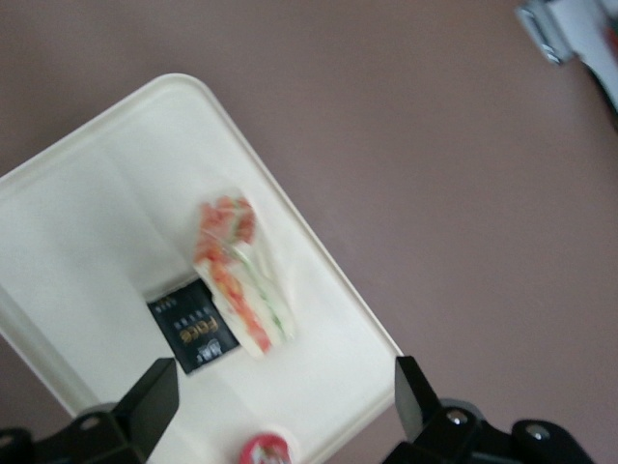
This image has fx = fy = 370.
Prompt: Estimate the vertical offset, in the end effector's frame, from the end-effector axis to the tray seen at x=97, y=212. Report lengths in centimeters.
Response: 4.8 cm up

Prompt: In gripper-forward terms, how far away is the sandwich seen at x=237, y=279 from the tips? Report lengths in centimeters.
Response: 18.1 cm

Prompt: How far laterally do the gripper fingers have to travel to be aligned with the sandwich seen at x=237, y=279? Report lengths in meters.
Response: 0.060 m left

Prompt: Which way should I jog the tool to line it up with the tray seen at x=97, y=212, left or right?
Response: left

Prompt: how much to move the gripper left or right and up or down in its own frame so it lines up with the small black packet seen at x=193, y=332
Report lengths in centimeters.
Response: 9.6 cm left; 5.5 cm down

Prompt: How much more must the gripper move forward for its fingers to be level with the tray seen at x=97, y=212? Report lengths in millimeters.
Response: 186 mm

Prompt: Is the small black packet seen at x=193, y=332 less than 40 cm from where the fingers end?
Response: yes

